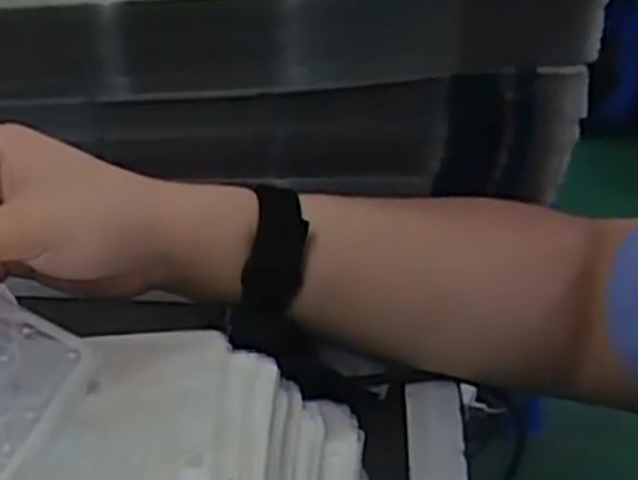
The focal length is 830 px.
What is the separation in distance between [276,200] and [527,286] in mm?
133

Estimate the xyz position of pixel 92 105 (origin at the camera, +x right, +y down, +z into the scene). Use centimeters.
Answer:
(-13.6, -8.1, 49.5)

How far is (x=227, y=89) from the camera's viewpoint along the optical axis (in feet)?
1.629

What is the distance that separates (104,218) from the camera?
36.8cm

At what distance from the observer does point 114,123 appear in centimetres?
50.6

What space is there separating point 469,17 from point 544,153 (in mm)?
89

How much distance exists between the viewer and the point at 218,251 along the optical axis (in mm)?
392

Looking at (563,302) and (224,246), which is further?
(563,302)

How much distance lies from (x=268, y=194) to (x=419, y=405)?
0.134m

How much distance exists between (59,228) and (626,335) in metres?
0.262

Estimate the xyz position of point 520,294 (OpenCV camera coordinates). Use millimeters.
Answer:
(99, 28, 437)

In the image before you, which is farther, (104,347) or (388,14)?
(388,14)

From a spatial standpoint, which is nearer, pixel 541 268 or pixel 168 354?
pixel 168 354

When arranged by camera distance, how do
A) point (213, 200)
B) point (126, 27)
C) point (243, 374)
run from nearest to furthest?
point (243, 374) < point (213, 200) < point (126, 27)

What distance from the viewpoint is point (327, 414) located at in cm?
39.9

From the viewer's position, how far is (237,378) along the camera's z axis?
0.361 metres

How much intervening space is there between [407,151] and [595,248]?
12.4cm

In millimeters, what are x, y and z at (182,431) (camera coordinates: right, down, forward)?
(-55, 78, 329)

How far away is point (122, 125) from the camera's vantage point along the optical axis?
0.506 m

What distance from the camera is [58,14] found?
0.468 meters

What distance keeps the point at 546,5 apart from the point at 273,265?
0.214 m

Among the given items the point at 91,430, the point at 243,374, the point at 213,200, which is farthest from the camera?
the point at 213,200

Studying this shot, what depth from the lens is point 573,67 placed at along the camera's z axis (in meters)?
0.494
